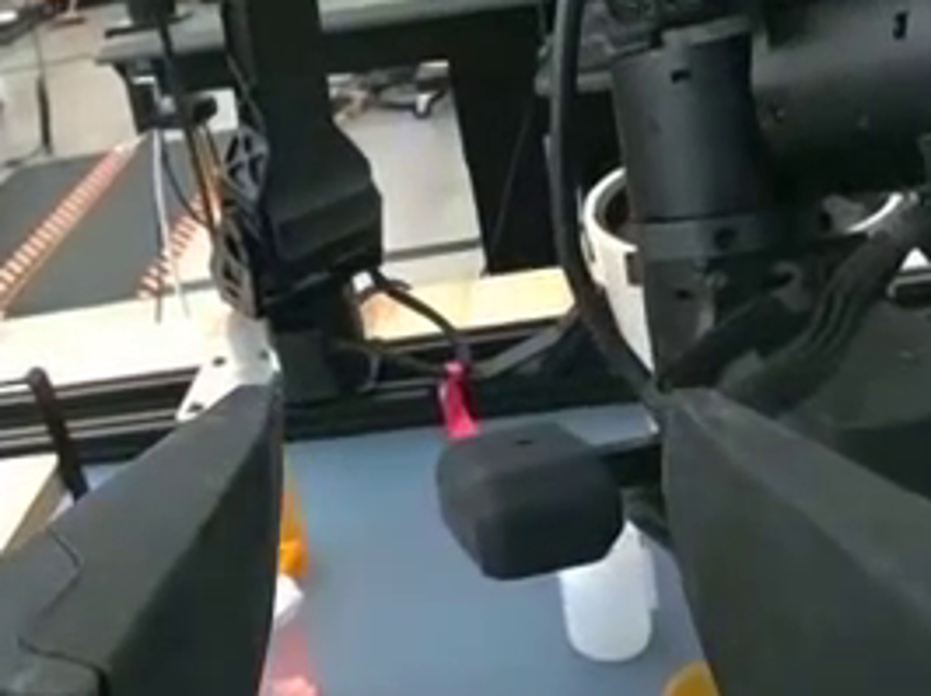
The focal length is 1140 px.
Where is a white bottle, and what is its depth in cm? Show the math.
Pixel: (610, 592)
Opposite edges: (565, 602), (651, 588)
Apparent size = sqrt((651 - 565)^2 + (602 - 588)^2) = 87 px
True size ≈ 3.4 cm
Depth = focal length * true size / apparent size = 1140 * 3.4 / 87 = 44.6 cm
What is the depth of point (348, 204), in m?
0.598
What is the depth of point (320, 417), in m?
0.638
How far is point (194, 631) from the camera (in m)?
0.073
